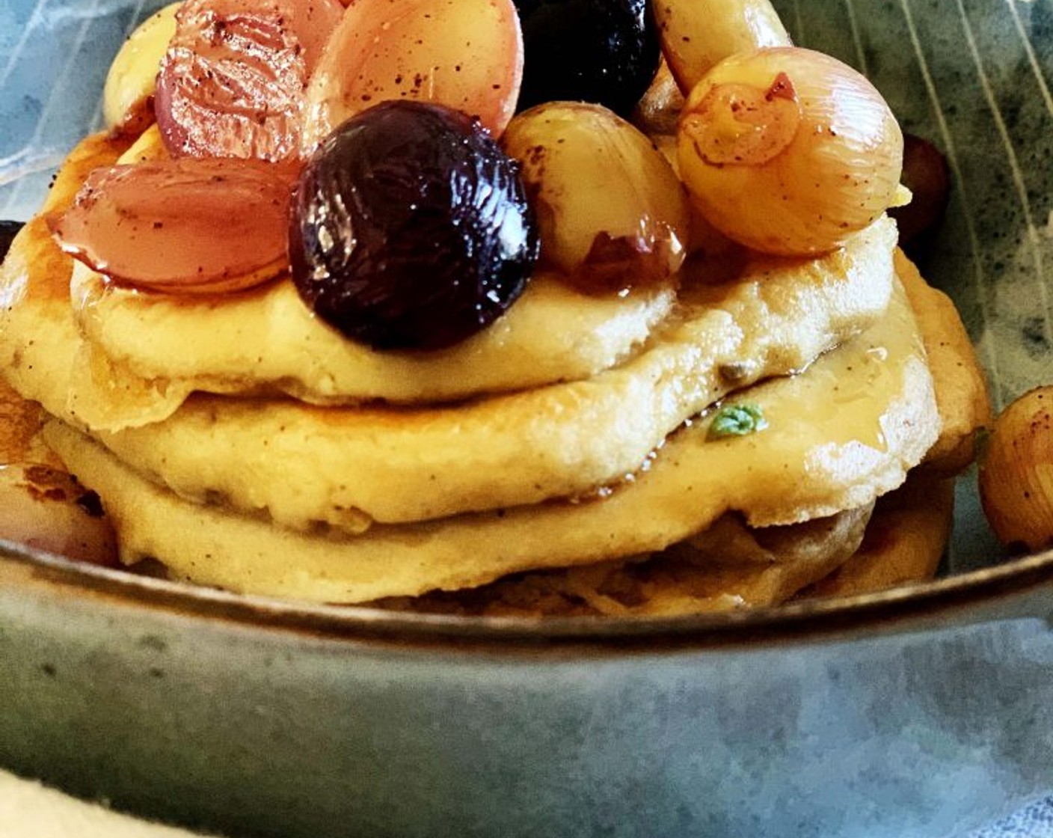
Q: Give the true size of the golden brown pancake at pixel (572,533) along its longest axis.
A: 8.0 cm
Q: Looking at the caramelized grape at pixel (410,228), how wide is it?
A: 2.2 cm
